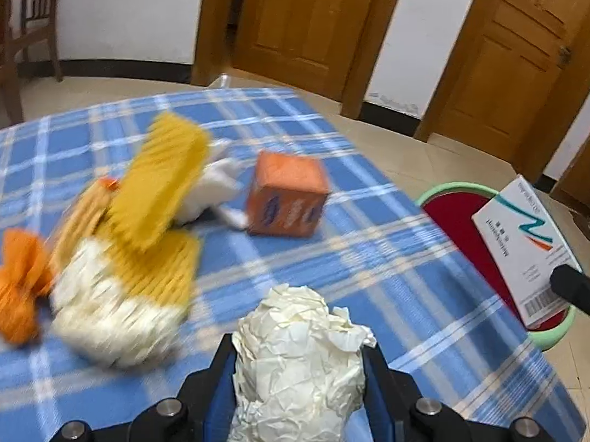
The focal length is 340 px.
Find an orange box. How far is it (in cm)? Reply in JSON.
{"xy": [290, 185], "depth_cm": 21.4}
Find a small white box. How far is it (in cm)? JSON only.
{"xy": [525, 242], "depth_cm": 17.9}
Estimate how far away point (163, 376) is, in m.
0.161
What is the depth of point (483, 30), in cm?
143.3
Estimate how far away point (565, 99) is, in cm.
149.3
